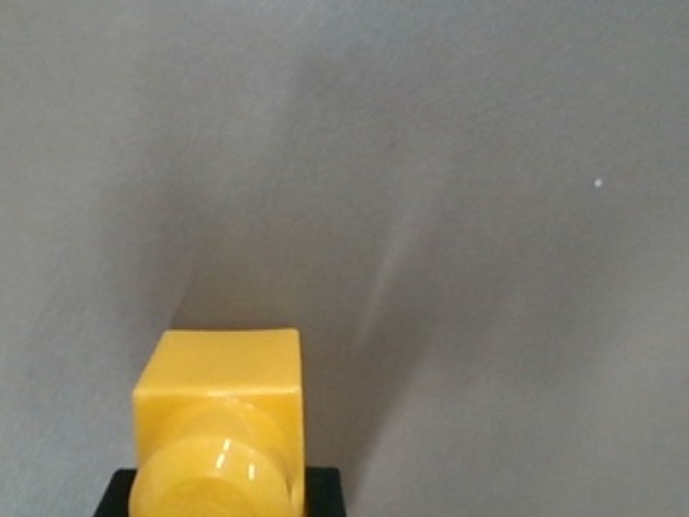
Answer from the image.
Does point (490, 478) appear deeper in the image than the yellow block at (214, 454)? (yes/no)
yes
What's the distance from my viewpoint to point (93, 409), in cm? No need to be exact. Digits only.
17
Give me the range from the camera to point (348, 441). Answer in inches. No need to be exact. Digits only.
7
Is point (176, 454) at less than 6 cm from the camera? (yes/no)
no
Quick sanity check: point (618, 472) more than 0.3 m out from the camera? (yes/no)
no
